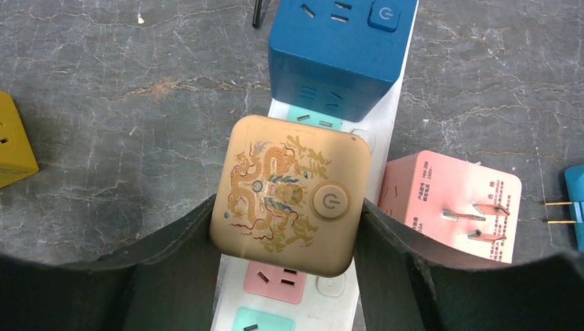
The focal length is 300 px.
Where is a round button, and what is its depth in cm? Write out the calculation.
Pixel: (331, 201)
Edges: (313, 201), (348, 201)
Span in pixels = 348 - 313 = 35 px
Actual span ~ 1.3 cm
Depth = focal length * actual span / span in pixels = 300 * 1.3 / 35 = 11.1 cm
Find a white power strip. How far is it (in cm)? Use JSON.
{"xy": [340, 311], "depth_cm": 16.8}
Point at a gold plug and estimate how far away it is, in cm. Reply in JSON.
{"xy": [275, 166], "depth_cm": 11.1}
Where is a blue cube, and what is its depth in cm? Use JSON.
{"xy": [337, 48], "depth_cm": 12.6}
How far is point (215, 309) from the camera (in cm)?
18.4
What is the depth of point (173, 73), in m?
0.215
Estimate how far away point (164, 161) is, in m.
0.206
